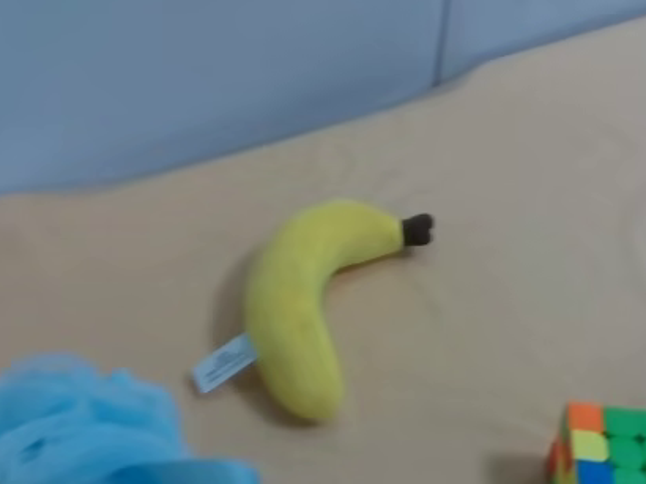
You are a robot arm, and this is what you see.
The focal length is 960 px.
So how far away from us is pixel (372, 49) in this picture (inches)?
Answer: 30.2 inches
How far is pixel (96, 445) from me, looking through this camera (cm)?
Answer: 41.3 centimeters
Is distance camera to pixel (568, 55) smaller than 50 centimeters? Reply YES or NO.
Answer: NO
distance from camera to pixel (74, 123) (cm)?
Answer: 67.1 centimeters
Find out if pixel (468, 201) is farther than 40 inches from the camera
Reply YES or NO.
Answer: NO
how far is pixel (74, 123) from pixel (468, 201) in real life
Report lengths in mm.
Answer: 279 millimeters
